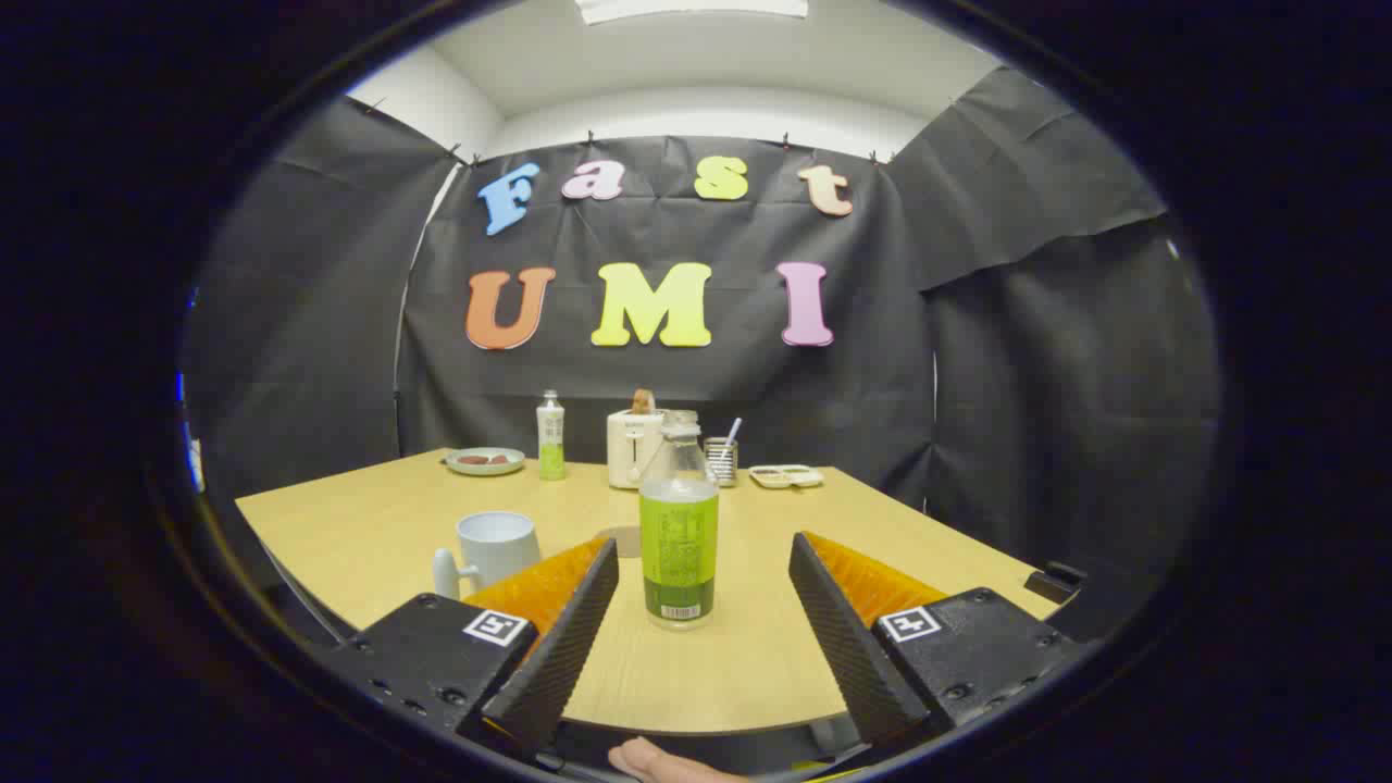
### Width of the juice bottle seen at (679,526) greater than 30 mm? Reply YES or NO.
YES.

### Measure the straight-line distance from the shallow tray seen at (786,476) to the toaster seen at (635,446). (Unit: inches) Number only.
13.2

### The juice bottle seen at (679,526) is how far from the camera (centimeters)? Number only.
23.6

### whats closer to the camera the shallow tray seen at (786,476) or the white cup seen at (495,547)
white cup

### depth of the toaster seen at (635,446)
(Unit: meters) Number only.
0.678

